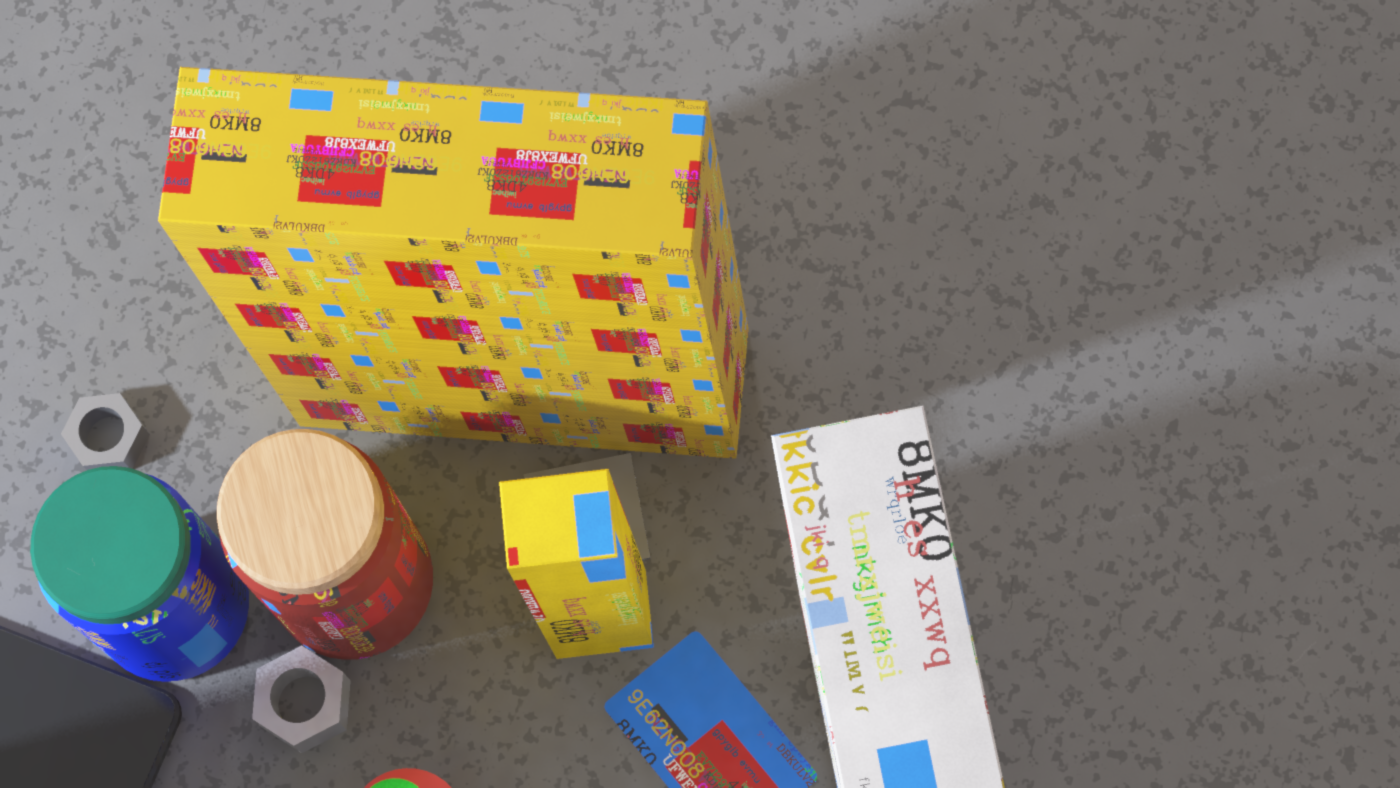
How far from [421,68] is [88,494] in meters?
0.292

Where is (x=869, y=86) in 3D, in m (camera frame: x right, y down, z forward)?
(0.078, -0.142, 1.563)

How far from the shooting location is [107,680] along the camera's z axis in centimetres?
150.2

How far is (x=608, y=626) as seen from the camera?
56.90 inches

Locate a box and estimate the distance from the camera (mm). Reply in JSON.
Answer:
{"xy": [577, 563], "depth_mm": 1328}

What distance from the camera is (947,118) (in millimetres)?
1556

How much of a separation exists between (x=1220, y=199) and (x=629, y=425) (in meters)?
0.292

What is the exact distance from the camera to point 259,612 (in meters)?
1.514

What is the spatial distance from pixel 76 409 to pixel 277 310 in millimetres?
210

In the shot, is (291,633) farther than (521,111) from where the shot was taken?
Yes

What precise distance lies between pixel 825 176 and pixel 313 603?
32.9 centimetres

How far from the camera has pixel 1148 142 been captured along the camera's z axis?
60.88 inches

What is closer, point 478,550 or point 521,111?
point 521,111

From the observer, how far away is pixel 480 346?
4.523 ft

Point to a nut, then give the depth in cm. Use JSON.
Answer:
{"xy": [285, 674], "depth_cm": 149.0}

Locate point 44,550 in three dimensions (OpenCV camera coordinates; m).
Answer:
(-0.270, 0.064, 1.394)

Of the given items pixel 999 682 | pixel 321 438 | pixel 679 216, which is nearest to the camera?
pixel 679 216

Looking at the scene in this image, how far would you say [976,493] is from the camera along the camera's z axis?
4.946ft

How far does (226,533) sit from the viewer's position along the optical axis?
137.8 centimetres
